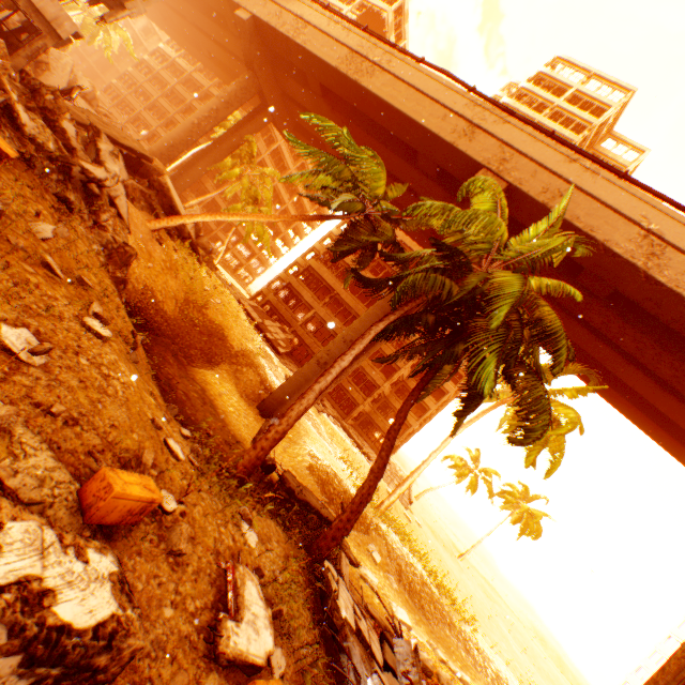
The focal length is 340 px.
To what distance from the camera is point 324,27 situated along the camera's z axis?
23047 mm

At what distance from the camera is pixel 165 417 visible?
6391 mm

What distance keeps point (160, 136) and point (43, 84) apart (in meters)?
45.0

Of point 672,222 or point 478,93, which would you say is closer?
point 672,222

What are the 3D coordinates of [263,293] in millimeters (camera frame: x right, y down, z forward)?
(-10164, -6292, 44250)

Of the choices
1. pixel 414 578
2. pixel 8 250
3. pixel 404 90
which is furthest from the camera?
pixel 404 90

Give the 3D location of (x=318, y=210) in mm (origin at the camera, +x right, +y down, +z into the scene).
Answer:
(-4781, -26244, 68000)

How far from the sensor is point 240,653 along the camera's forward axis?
3799 millimetres

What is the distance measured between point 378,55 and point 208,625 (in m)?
27.6

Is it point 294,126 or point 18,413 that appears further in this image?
point 294,126

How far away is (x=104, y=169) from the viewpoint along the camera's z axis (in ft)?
31.6

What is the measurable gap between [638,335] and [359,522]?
1720cm

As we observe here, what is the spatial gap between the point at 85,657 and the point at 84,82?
119ft

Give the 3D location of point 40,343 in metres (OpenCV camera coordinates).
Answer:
(-3.76, 0.01, 4.26)

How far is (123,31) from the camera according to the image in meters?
36.2

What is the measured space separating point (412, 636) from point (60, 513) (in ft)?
47.1

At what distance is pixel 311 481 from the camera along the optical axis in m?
17.5

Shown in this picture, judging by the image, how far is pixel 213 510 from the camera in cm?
535

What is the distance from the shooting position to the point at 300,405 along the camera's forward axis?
853cm

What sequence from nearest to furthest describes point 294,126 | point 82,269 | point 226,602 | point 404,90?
1. point 226,602
2. point 82,269
3. point 404,90
4. point 294,126

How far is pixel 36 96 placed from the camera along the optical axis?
9336mm

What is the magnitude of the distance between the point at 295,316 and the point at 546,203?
2539 cm

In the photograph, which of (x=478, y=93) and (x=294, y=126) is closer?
(x=478, y=93)
